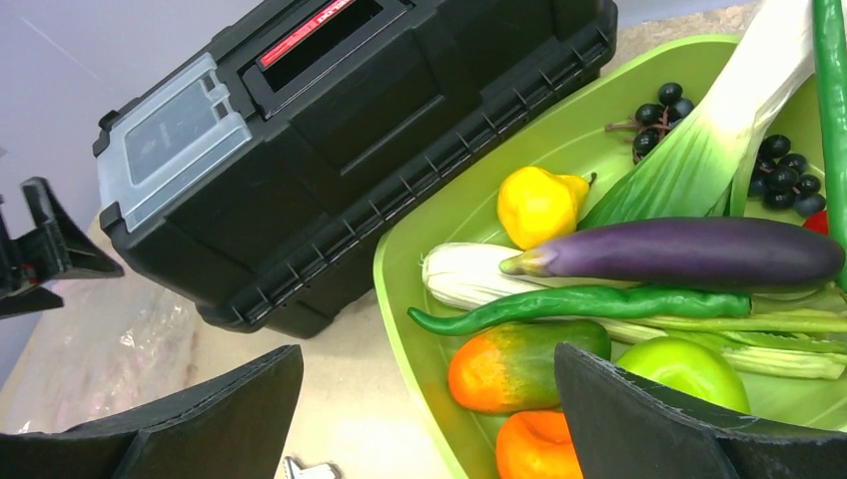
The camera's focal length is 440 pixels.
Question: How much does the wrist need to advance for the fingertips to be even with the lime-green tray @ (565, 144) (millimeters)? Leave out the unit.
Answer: 263

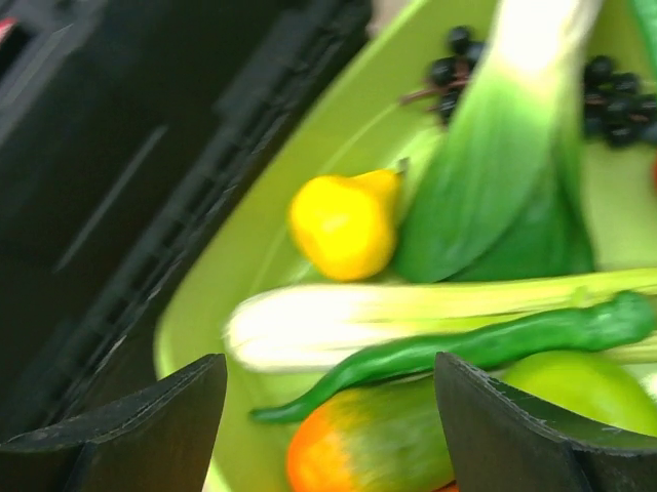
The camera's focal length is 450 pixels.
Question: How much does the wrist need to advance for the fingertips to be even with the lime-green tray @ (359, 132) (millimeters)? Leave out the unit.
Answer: 210

